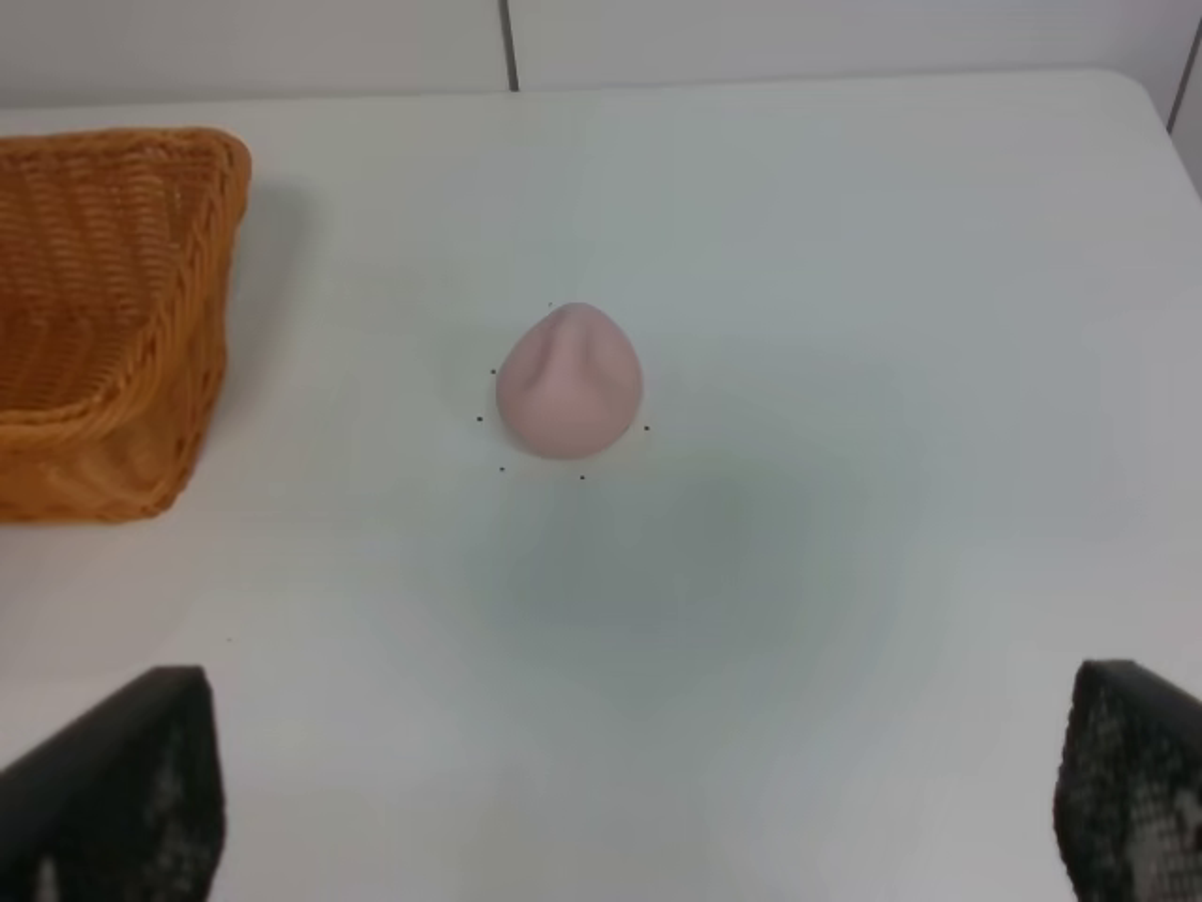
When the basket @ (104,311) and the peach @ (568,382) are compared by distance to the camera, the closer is the peach.
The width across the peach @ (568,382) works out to 68 millimetres.
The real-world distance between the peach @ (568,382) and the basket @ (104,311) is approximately 242 millimetres.
